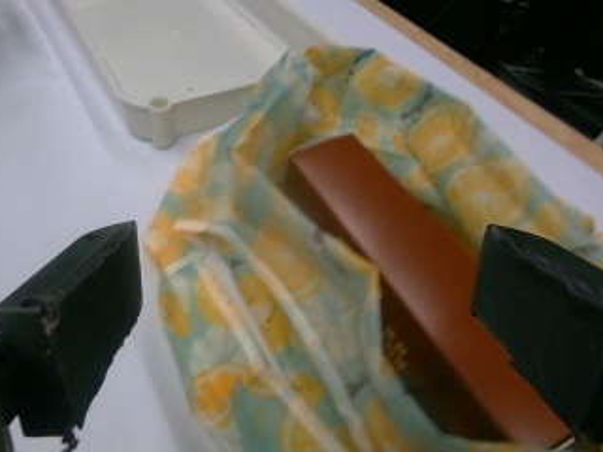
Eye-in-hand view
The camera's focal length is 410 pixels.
Q: The surface at [389, 208] is how far from the camera? Roughly is fine. Write numbers in words.
A: Two hundred thirty-one millimetres
Q: How far apart are the surface at [394, 274] and the brown box near [423, 283] in real space, point to point? Roughly is fine. Write numbers in words.
A: Fourteen millimetres
Q: Tell me the distance between the camera and the surface at [242, 317]. Roughly is fine. Write numbers in words.
A: Two hundred seventeen millimetres
